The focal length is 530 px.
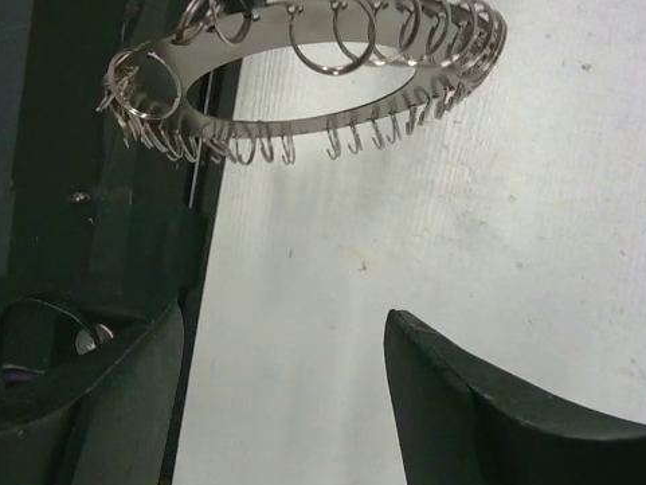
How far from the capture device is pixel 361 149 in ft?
1.173

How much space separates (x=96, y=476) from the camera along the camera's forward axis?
0.083m

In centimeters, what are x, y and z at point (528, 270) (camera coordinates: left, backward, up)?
(-13.4, -35.3, -1.9)

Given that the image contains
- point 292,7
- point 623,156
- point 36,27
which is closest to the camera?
point 292,7

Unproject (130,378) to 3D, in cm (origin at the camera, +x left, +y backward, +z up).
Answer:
(3.8, -10.1, -2.7)

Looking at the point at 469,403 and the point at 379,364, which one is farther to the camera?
the point at 379,364

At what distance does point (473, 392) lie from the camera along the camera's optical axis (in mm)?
88

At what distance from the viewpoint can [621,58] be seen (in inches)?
13.56

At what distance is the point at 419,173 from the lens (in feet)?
1.169

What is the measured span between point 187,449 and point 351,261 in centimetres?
18.2

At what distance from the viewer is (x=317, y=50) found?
359mm

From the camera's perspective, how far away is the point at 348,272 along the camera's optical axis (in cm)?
36.2

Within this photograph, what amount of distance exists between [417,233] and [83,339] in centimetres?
24.5

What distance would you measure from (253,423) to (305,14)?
30.5 cm

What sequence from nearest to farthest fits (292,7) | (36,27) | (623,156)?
(292,7) < (623,156) < (36,27)

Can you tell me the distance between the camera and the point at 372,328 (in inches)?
14.25

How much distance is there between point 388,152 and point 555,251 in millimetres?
126

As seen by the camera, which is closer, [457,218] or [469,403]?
[469,403]

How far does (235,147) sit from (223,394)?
175mm

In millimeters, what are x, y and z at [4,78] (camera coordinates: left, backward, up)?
(233, -374, 120)

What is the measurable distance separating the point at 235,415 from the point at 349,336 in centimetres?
10.0

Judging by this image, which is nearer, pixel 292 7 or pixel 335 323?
pixel 292 7

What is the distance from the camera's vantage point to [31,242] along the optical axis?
1.237 feet
